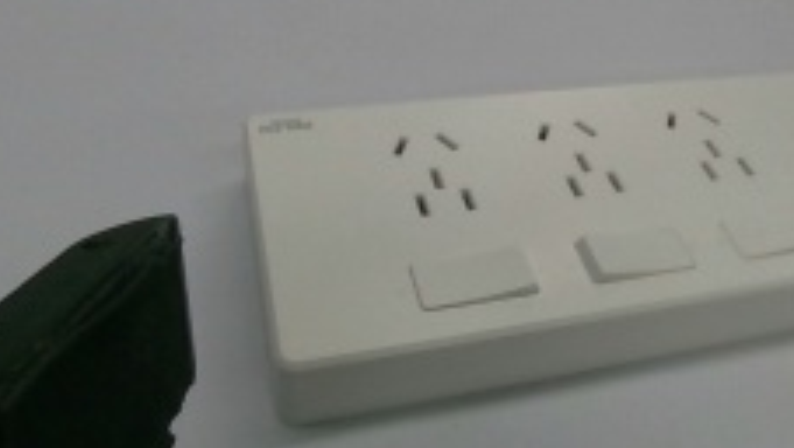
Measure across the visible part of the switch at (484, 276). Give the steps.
Actual span ≈ 2.9 cm
Opposite edges: (417, 287), (531, 269)
Span in pixels = sqrt((531 - 417)^2 + (287 - 269)^2) = 115 px
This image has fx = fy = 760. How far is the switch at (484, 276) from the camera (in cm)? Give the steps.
Depth = focal length * actual span / span in pixels = 760 * 2.9 / 115 = 19.2 cm
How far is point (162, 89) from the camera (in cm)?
26.0
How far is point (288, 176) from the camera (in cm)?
20.3
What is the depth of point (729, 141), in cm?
23.8
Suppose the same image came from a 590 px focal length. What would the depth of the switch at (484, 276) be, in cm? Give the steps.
Depth = focal length * actual span / span in pixels = 590 * 2.9 / 115 = 14.9 cm
